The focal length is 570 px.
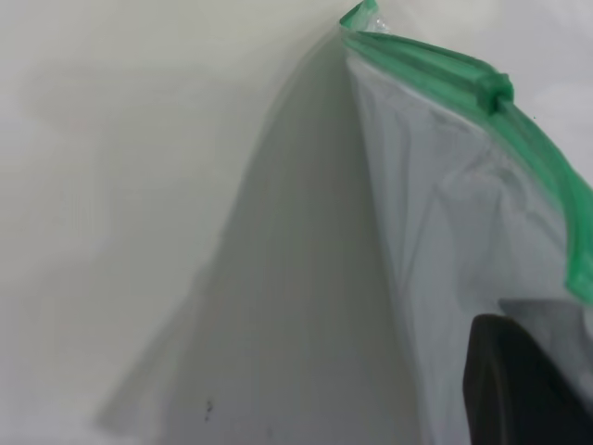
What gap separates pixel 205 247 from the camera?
25.5 cm

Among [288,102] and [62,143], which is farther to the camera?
[288,102]

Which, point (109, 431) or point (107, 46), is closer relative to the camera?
point (109, 431)

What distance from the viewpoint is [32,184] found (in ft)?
0.750

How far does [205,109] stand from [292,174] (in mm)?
54

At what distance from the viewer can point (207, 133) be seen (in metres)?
0.276

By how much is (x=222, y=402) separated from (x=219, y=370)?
0.52 inches

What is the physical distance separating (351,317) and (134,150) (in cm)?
12.8

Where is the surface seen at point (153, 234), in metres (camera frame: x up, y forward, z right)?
(-0.002, 0.245, -0.064)

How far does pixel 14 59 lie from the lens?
0.793 ft

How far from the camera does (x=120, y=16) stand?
275 mm

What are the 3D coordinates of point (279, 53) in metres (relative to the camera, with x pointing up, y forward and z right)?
(0.098, 0.316, -0.013)

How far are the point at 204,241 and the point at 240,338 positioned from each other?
4.6 cm

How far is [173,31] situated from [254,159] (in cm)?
7.6

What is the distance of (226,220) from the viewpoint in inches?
10.42

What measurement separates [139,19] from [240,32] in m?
0.055

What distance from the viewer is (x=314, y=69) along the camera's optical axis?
32.2 cm

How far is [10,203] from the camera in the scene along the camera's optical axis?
222 millimetres

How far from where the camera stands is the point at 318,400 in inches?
10.07

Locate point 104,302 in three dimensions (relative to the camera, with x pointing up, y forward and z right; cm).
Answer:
(-2.9, 22.6, -7.9)

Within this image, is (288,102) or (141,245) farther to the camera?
(288,102)
